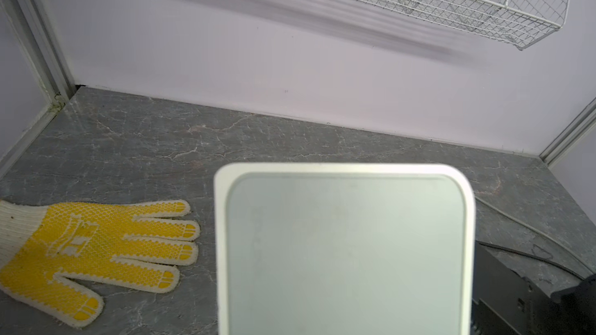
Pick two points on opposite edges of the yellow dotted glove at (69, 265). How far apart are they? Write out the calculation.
Real span ~ 13.9 cm
Edges: (69, 202), (69, 324)
Span in pixels = 324 - 202 = 122 px
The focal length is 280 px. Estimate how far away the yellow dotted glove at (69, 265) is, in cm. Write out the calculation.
Distance from the camera = focal length * real span / span in pixels = 280 * 13.9 / 122 = 31.9 cm
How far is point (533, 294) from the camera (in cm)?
16.7
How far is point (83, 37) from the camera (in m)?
0.469
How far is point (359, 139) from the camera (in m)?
0.623
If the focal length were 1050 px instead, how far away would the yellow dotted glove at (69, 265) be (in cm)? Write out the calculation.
Distance from the camera = focal length * real span / span in pixels = 1050 * 13.9 / 122 = 119.6 cm
